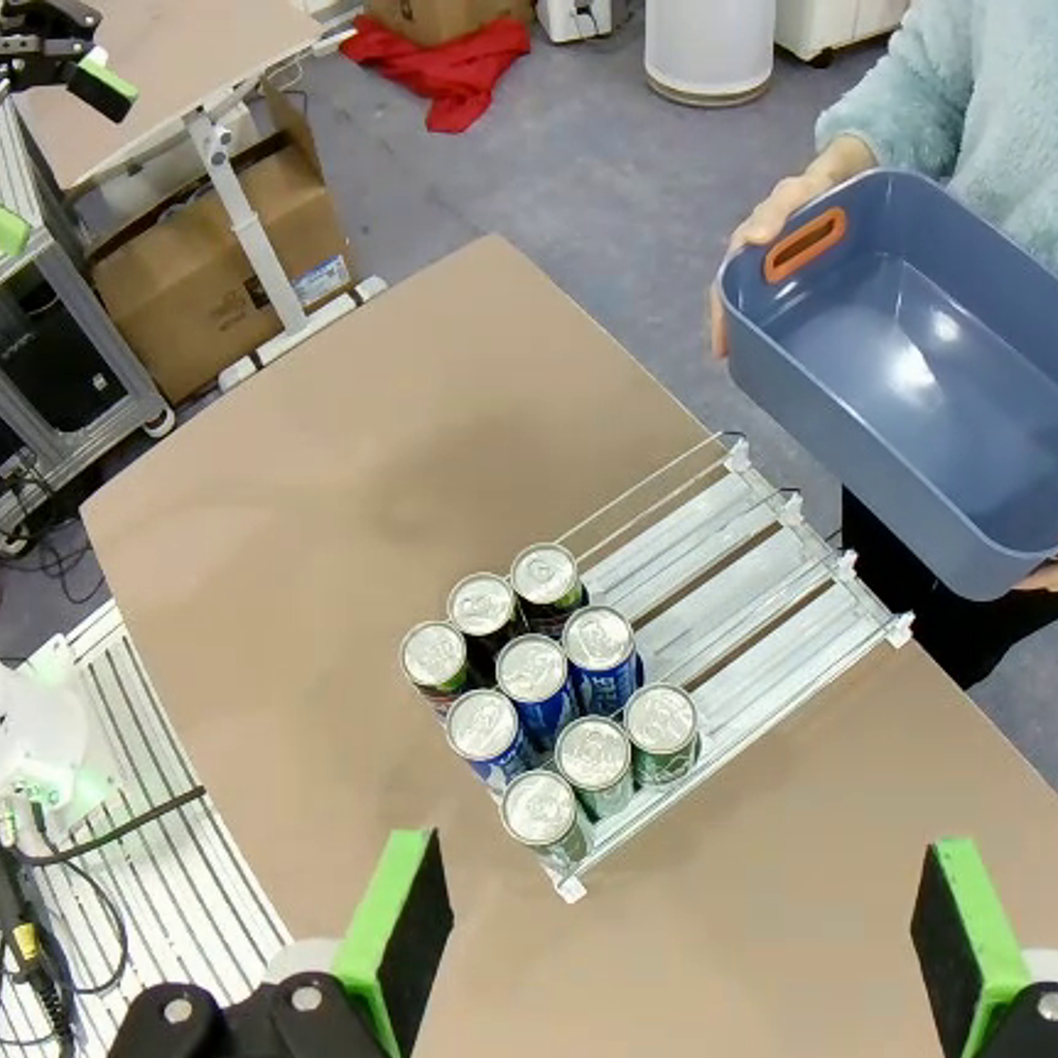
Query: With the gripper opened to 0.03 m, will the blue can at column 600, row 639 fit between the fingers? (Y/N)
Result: N
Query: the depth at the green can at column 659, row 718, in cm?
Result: Looks like 60.6 cm.
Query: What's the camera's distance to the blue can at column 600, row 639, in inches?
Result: The depth is 24.8 in.
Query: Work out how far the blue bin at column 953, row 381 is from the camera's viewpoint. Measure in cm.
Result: I'd say 62.4 cm.
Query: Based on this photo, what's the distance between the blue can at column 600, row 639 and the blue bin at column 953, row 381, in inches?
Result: About 12.8 in, straight-line.
